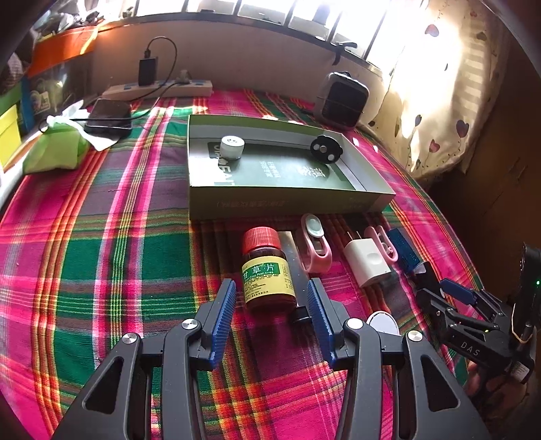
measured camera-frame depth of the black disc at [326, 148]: 27.9 cm
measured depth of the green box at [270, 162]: 24.8 cm
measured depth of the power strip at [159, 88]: 31.5 cm
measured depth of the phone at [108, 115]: 20.8 cm
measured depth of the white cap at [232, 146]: 21.7 cm
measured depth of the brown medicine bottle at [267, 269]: 12.2 cm
